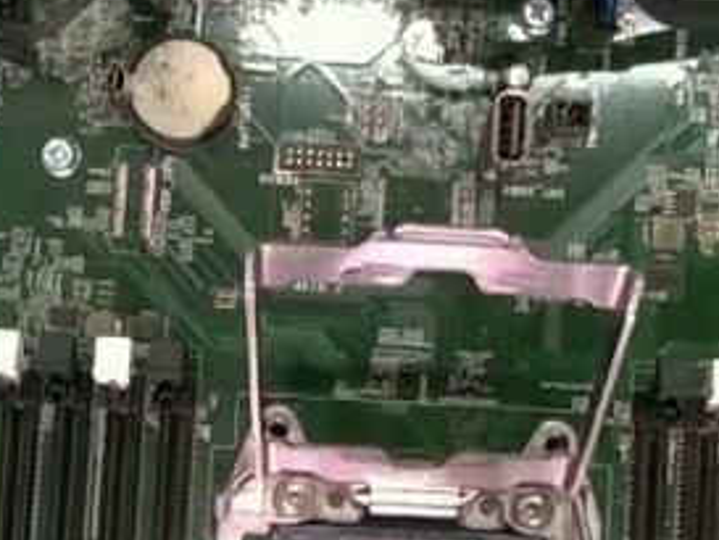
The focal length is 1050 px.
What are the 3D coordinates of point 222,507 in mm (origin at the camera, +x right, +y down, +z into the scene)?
(-27, 46, 204)

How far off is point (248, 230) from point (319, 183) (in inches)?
0.68

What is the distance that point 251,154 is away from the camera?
0.21 meters

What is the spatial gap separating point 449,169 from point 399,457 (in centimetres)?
5.9

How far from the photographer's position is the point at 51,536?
0.665 feet

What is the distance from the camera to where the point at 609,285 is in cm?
16.1

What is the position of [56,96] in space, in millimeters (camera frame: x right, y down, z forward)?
(-61, -35, 214)

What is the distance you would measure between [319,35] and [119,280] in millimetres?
64

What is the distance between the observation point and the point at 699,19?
0.671ft

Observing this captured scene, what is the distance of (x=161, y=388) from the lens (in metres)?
0.20

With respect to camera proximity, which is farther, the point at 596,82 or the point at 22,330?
the point at 596,82

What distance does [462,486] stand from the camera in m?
0.20

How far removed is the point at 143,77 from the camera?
209 mm

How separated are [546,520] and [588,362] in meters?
0.03

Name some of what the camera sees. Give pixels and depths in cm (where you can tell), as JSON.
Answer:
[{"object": "cpu cover", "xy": [446, 267]}, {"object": "green board", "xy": [348, 56], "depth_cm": 21.6}]

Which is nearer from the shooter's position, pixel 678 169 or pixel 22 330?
pixel 22 330

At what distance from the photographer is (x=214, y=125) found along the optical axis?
0.682 ft
